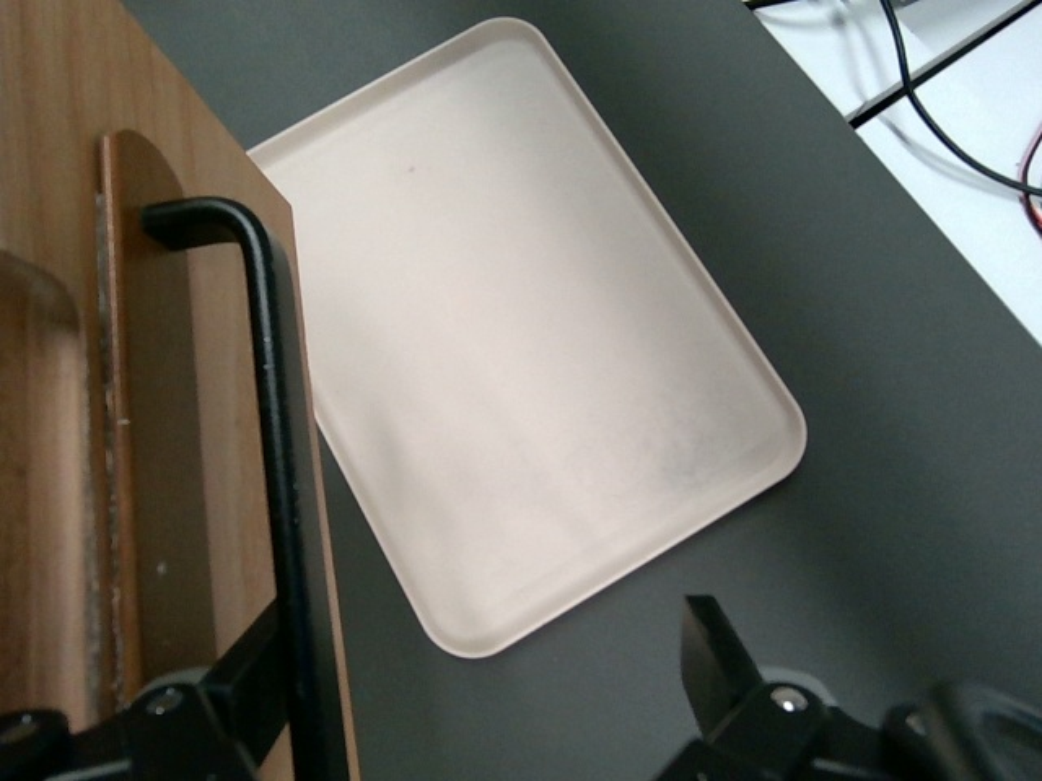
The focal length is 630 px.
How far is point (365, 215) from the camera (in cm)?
43.8
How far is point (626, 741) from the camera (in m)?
0.371
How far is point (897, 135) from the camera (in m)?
0.432
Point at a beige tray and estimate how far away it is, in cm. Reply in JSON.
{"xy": [547, 399], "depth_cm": 40.9}
